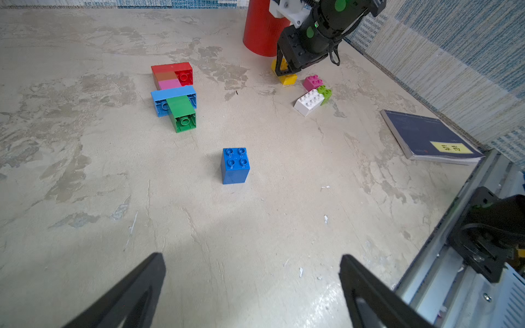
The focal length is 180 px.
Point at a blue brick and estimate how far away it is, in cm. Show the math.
Position in the image: (234, 163)
Edge pixels: (233, 148), (236, 182)
Span in the image = sqrt((236 - 233)^2 + (182 - 148)^2) = 34 px
Actual span: about 4.4 cm
Depth = focal length * actual span / span in the image = 180 * 4.4 / 34 = 23.3 cm
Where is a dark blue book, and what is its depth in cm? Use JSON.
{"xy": [427, 140], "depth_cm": 40.3}
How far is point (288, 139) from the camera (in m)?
0.327
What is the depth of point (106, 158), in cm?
23.7
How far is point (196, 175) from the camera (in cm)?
25.1
